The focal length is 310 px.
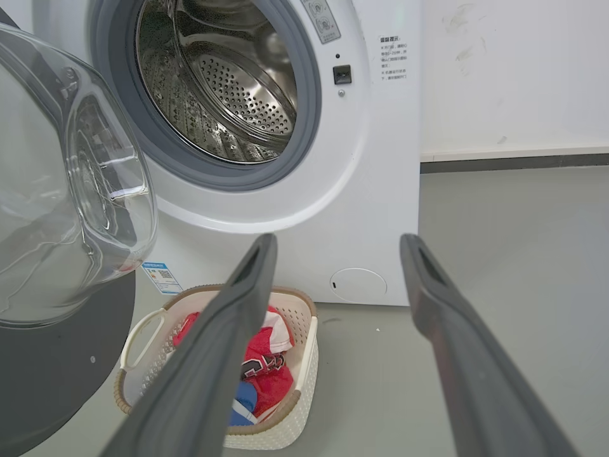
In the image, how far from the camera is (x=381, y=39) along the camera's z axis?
344 mm

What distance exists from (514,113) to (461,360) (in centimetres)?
106.4

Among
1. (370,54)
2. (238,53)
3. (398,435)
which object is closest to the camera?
(370,54)

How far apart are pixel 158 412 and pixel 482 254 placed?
0.823m

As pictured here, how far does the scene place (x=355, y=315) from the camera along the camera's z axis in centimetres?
67.8

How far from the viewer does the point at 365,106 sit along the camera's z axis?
40.6 centimetres

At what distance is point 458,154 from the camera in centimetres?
97.9

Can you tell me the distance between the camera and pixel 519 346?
1.788 feet

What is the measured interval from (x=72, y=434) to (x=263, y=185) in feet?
1.924

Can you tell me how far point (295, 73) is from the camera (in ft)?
1.343

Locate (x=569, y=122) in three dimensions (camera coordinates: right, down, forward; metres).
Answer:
(0.790, -0.316, 0.845)

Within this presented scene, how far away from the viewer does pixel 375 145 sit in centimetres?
42.4

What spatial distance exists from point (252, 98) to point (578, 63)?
2.917 feet

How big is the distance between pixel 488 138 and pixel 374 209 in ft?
2.259

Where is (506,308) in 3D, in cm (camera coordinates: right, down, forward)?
(42.0, 16.6, 61.3)

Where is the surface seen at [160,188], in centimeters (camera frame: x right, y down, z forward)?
(-26.1, -7.3, 59.2)

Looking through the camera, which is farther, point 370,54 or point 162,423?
point 370,54

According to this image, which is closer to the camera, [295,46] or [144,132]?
[295,46]

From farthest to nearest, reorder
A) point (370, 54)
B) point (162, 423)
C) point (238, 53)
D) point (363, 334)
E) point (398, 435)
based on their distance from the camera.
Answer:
point (238, 53)
point (363, 334)
point (398, 435)
point (370, 54)
point (162, 423)

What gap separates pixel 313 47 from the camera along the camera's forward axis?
0.387 m

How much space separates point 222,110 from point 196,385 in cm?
88.3

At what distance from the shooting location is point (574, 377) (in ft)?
1.583

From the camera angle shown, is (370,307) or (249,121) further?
(249,121)
